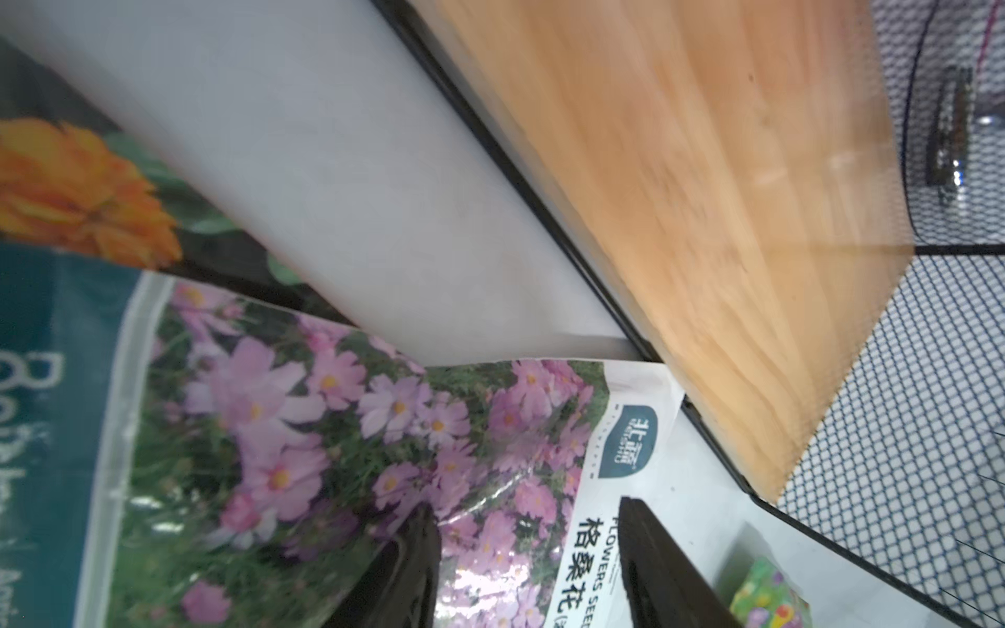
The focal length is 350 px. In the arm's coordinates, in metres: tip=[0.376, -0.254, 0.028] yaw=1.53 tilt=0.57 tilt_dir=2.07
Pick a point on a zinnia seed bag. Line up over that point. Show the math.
Zinnia seed bag: at (228, 441)
Spot straight below the gripper: (505, 504)
Offset right in the image: about -0.058 m
Offset up in the image: about 0.033 m
Image right, in the arm's axes = (cos(yaw), sin(yaw)) = (cos(1.53), sin(1.53)) = (0.041, 0.999)
Image up, in the arm's axes = (-sin(yaw), cos(yaw)) = (-0.999, 0.041)
Move = offset right * image right + offset up * image up = -0.058 * (0.041, 0.999) + 0.033 * (-0.999, 0.041) = (-0.035, -0.057) m
New position = tip + move = (0.376, -0.254) + (-0.035, -0.057) = (0.341, -0.311) m
Length of the move = sqrt((-0.035)^2 + (-0.057)^2) = 0.067 m
Already lined up (within 0.02 m)? 0.067 >= 0.02, so no
